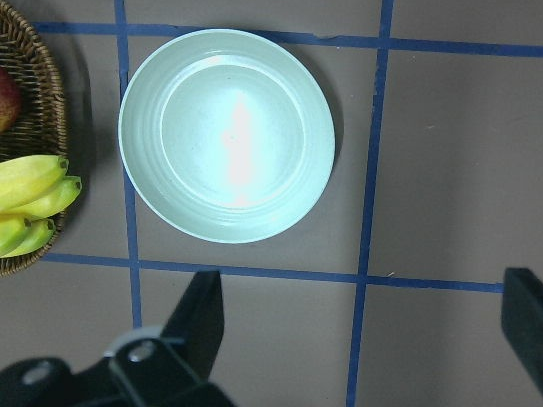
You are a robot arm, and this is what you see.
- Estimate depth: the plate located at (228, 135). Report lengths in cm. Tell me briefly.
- The distance from the camera to the plate is 44.0cm.
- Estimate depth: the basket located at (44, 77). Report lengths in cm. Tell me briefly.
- The distance from the camera to the basket is 42.2cm.
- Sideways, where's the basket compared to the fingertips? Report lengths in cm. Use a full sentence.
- The left-right offset of the basket with respect to the end effector is 27.4cm left.
